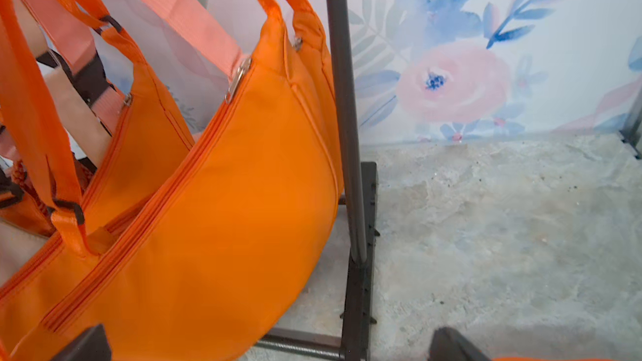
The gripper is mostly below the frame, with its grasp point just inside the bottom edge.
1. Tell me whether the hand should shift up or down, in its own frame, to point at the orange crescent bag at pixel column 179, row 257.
down
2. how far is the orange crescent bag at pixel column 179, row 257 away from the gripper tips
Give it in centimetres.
14.9 centimeters
